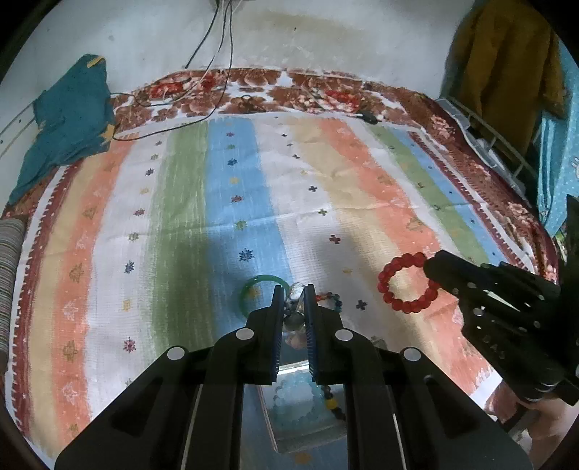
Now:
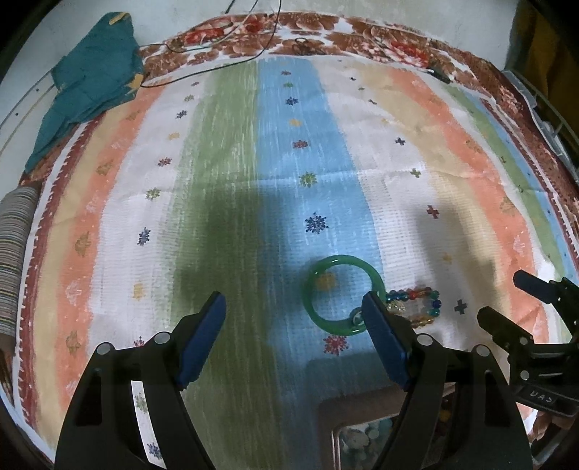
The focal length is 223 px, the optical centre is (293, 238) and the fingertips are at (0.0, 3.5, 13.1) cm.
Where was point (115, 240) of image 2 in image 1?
[105, 270]
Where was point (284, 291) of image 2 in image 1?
[226, 300]
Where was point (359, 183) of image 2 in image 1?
[277, 225]
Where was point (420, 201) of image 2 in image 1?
[325, 232]
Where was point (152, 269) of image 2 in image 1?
[137, 289]
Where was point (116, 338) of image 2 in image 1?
[109, 341]
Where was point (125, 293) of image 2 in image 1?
[116, 307]
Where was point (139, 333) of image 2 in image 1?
[128, 334]
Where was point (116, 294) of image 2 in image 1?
[108, 309]
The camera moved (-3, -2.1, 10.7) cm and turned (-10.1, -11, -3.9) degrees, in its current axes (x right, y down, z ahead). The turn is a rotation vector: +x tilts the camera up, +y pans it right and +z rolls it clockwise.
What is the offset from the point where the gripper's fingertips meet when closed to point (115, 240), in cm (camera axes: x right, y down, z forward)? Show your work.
Match in image 1: (105, 270)
Lens distortion: too large to triangulate
Estimated depth ~ 20.4 cm
Right of the camera ~ -21.4 cm
Down from the camera ~ 0.3 cm
Offset = (right, down, depth) - fingertips = (-21.4, 0.3, 20.4) - (0.0, 3.5, 13.1) = (-21.4, -3.2, 7.3) cm
Between the fingers? no
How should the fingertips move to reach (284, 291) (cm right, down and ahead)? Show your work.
Match in image 1: (226, 300)
Lens distortion: too large to triangulate
Estimated depth ~ 19.5 cm
Right of the camera = (x - centre x) * depth / focal length = (284 - 293) * 19.5 / 223 = -0.8 cm
Down from the camera = (y - centre y) * depth / focal length = (291 - 238) * 19.5 / 223 = 4.6 cm
Offset = (right, down, depth) - fingertips = (-0.8, 4.6, 19.5) - (0.0, 3.5, 13.1) = (-0.8, 1.1, 6.4) cm
Between the fingers? no
